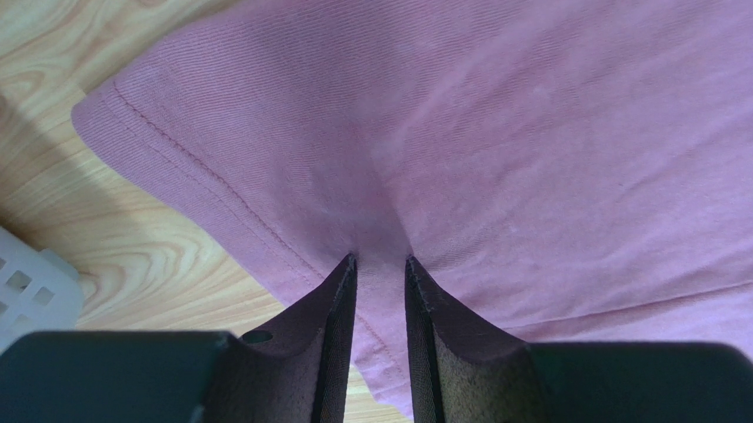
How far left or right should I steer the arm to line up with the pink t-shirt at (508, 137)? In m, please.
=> right by 0.038m
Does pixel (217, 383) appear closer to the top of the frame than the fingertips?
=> no
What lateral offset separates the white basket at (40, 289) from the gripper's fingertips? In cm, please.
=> left by 13.3cm
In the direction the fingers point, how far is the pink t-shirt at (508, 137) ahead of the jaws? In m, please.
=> 0.009m
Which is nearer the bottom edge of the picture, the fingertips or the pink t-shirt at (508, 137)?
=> the fingertips
